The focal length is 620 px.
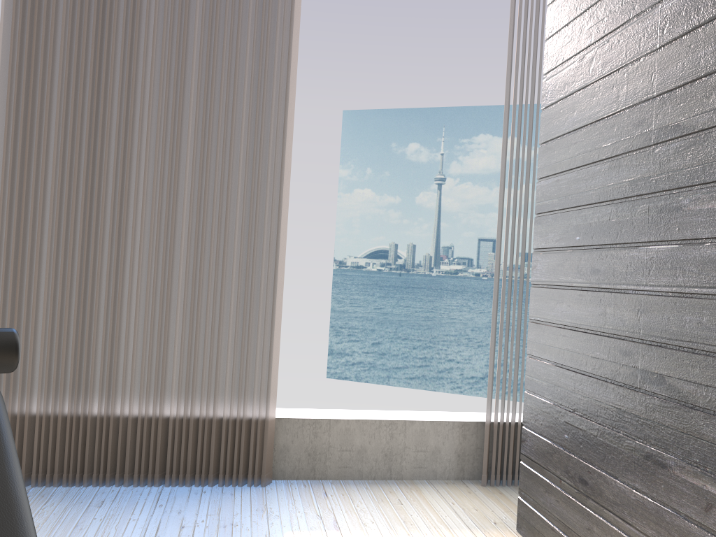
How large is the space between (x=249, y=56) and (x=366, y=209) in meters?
31.0

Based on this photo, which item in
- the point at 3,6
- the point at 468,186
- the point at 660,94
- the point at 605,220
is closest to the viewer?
the point at 660,94

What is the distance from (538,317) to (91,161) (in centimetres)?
177

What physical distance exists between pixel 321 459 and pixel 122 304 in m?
1.04

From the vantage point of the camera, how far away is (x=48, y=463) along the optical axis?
2.37m

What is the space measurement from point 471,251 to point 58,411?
29.9m

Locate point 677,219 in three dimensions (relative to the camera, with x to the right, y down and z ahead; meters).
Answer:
(0.77, -0.12, 1.49)

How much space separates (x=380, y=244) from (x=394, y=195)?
269cm

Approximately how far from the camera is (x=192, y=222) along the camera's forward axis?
2.47 metres

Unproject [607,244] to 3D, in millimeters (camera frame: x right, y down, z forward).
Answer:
(717, -69, 1778)

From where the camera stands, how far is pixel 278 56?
99.8 inches

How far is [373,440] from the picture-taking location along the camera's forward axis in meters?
2.68

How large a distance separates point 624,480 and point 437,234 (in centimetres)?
3071

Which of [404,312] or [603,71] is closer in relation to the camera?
[603,71]

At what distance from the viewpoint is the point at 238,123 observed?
2.52m

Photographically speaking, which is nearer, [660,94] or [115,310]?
[660,94]

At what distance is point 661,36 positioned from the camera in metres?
1.59

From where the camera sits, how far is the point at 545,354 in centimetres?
210

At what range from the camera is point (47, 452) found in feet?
7.84

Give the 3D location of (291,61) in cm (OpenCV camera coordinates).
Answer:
(-27, -84, 253)

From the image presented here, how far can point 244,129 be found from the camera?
250 centimetres

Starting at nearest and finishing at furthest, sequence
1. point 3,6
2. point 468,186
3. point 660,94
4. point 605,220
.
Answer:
point 660,94
point 605,220
point 3,6
point 468,186

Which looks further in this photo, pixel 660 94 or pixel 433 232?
pixel 433 232
